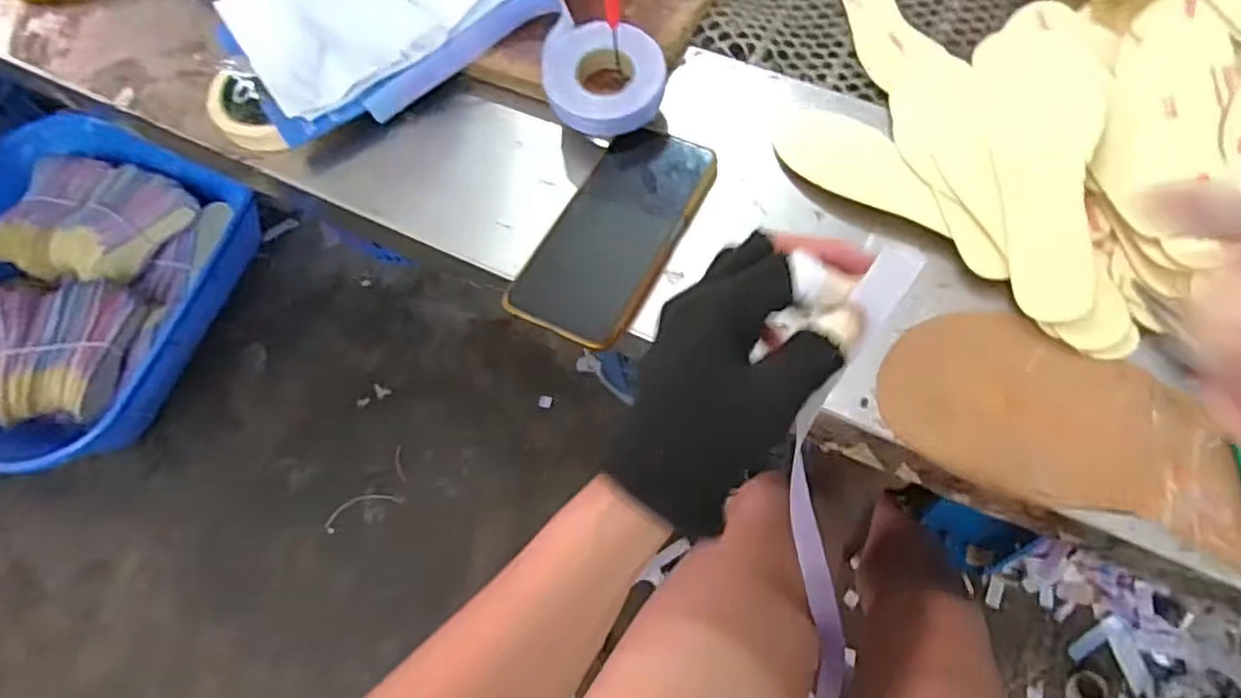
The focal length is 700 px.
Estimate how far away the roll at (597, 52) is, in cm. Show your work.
Opposite edges: (541, 80), (666, 80)
Actual size across the view ≈ 8.6 cm
Apparent size = 666 - 541 = 125 px
Distance from the camera = focal length · actual size / apparent size = 700 · 8.6 / 125 = 48.2 cm
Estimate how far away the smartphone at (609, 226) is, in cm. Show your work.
Opposite edges: (681, 139), (552, 331)
Actual size across the view ≈ 14.8 cm
Apparent size = √((681 - 552)² + (331 - 139)²) = 231 px
Distance from the camera = focal length · actual size / apparent size = 700 · 14.8 / 231 = 44.8 cm
